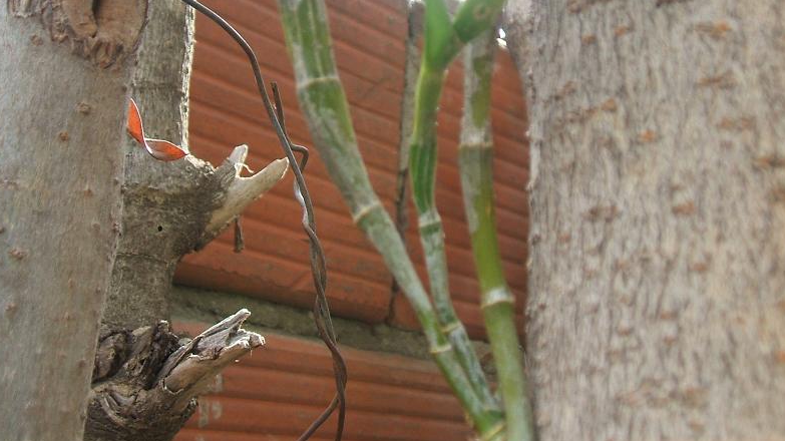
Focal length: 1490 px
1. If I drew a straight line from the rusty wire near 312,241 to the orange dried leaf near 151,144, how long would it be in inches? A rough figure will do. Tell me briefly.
Roughly 3 in in a straight line.
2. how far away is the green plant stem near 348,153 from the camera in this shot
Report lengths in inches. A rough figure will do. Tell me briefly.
I'd say 19 in.
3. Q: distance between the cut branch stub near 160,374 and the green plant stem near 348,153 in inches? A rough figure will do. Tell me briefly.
About 7 in.
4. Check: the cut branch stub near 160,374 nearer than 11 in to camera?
no
